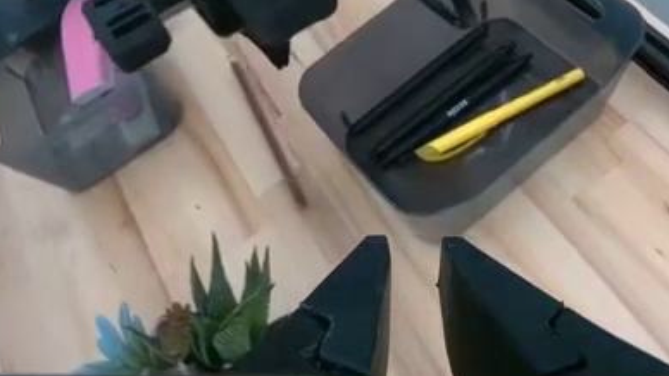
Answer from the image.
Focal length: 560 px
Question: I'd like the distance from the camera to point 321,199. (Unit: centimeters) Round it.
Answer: 43 centimeters

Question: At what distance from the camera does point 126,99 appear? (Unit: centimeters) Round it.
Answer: 44 centimeters

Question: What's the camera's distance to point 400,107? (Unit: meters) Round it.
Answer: 0.44 meters

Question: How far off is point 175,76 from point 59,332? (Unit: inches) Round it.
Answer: 9 inches

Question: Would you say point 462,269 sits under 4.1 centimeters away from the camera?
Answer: no

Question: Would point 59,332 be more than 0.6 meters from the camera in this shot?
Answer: no

